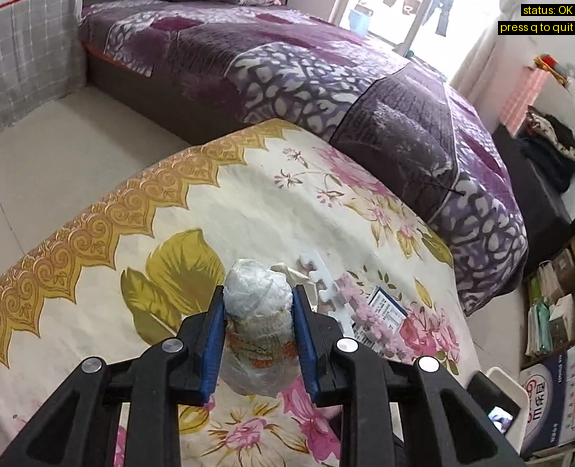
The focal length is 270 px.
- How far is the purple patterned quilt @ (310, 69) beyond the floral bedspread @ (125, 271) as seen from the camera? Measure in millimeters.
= 288
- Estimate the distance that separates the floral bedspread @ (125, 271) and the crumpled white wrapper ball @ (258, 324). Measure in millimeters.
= 228
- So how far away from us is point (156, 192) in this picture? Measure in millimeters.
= 327
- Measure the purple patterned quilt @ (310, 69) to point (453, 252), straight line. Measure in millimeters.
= 515
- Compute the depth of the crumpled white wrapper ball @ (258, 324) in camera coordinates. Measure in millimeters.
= 98
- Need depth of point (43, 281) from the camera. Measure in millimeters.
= 208
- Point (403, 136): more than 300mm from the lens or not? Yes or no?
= Yes
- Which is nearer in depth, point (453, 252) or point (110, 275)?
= point (110, 275)
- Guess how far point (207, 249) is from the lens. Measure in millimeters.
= 306
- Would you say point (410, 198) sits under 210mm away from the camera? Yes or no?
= No
